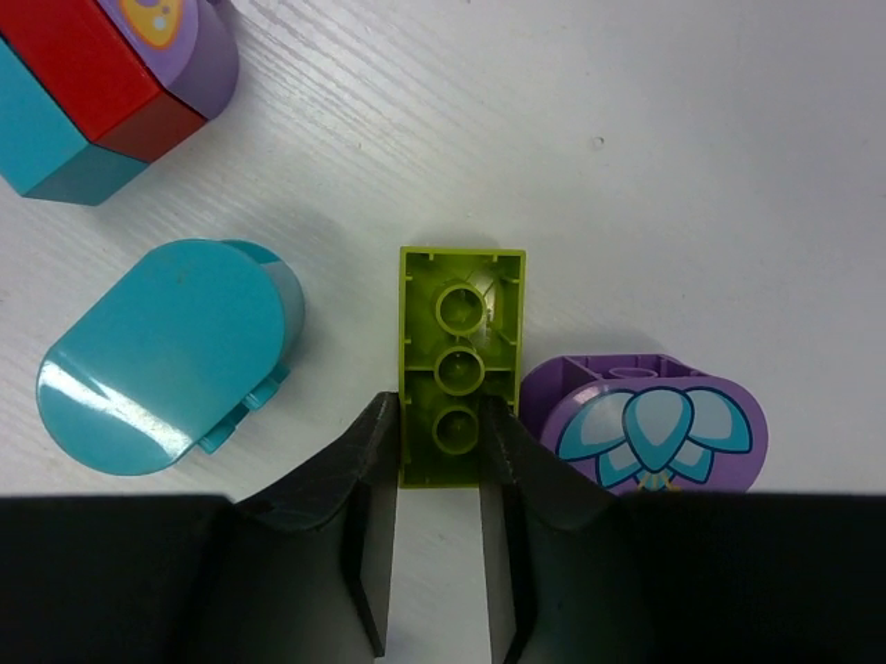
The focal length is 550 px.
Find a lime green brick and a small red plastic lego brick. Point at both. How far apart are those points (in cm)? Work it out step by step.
Lime green brick: pixel (460, 293), depth ~ 14.4 cm
Small red plastic lego brick: pixel (69, 42), depth ~ 11.2 cm
Difference across the image ~ 9.7 cm
Depth difference = 14.4 - 11.2 = 3.2 cm
Straight-line distance = sqrt(difference across the image**2 + depth difference**2) = sqrt(9.7**2 + 3.2**2) = 10.2 cm
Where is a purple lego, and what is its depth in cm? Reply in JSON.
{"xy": [651, 422], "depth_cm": 13.8}
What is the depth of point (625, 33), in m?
0.154
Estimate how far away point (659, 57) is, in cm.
15.6
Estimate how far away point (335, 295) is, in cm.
15.7
